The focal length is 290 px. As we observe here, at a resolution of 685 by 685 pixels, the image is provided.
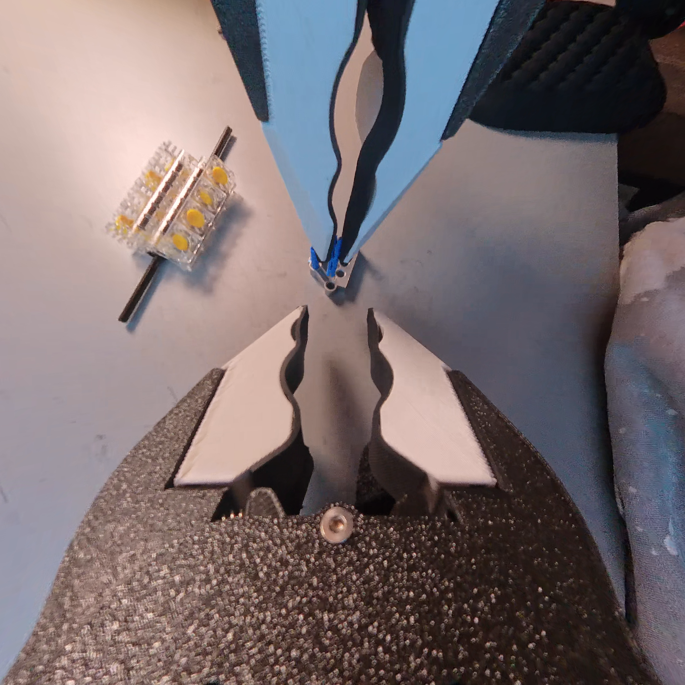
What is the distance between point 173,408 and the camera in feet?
0.264

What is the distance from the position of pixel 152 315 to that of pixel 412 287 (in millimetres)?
159

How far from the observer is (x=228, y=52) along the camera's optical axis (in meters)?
0.225

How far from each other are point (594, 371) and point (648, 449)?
53mm

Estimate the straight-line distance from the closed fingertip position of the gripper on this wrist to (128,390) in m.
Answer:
0.123

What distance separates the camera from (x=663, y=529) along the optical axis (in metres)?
0.134

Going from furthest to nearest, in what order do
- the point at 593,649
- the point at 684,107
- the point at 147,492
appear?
the point at 684,107 → the point at 147,492 → the point at 593,649

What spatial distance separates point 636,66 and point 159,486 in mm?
409

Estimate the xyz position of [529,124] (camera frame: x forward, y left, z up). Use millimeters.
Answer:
(224, -146, 170)

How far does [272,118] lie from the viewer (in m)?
0.086

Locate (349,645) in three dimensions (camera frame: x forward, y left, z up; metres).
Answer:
(0.039, -0.001, -0.041)

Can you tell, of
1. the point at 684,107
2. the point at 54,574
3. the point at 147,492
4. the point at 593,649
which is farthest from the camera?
the point at 684,107

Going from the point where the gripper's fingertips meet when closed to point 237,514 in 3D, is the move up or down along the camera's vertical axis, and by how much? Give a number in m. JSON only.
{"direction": "down", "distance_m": 0.053}

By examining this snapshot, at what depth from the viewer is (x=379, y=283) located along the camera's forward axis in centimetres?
18.5

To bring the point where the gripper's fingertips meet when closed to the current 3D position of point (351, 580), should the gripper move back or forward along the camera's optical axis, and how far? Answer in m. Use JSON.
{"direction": "back", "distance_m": 0.107}

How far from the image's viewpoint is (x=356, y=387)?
0.548 feet

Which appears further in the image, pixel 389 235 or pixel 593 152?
pixel 593 152

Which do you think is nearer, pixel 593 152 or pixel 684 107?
pixel 593 152

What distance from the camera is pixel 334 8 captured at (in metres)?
0.071

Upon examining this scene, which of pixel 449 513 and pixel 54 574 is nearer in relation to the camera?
pixel 449 513

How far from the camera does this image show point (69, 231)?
0.177 meters

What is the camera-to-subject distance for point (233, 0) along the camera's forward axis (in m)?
0.067

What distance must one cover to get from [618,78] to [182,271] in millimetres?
356

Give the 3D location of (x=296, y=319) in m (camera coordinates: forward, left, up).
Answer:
(0.122, 0.019, 0.010)

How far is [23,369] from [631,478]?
0.321 meters

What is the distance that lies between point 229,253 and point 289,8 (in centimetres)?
12.9

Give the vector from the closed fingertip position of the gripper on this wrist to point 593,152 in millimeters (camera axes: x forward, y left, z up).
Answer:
(76, -199, 136)
